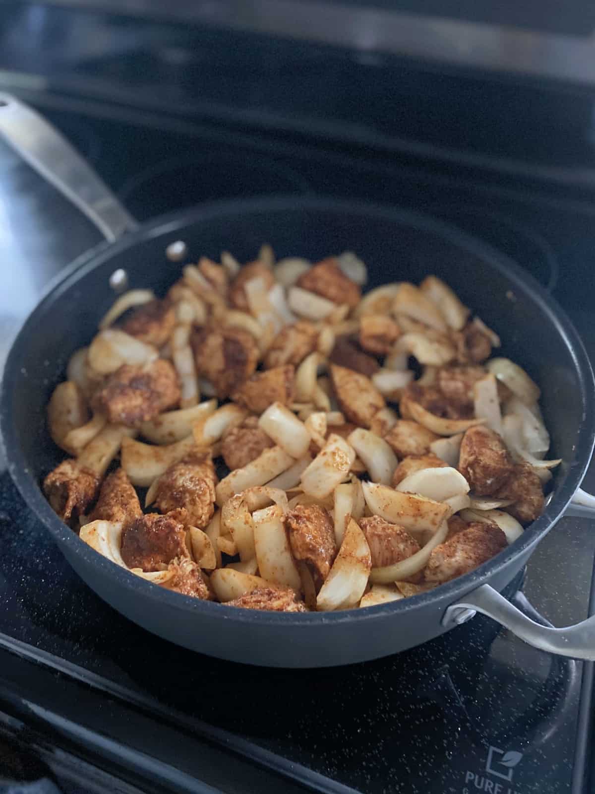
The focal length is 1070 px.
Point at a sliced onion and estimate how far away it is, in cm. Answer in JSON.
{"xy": [347, 572], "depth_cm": 49.3}
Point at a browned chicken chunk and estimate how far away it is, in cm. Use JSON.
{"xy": [313, 539], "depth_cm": 50.4}
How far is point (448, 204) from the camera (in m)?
0.67
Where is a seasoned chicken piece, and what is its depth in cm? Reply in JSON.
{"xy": [138, 393], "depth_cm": 58.8}
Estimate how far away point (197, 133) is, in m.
0.71
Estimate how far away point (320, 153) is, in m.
0.69
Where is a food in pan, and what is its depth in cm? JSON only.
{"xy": [297, 436], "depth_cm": 56.3}
